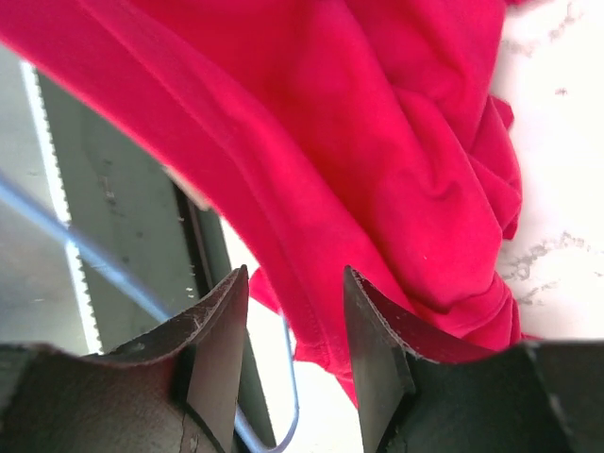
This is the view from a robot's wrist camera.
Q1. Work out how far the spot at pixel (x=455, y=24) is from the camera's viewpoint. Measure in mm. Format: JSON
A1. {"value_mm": 179}

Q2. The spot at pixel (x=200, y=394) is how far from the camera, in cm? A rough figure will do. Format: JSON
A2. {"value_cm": 8}

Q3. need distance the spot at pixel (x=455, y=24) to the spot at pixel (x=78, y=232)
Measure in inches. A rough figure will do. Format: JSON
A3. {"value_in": 13}

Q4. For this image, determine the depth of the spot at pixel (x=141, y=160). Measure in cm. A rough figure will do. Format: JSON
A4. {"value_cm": 31}

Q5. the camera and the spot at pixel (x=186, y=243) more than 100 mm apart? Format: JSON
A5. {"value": true}

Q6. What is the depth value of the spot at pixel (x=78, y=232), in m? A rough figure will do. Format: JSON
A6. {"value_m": 0.33}

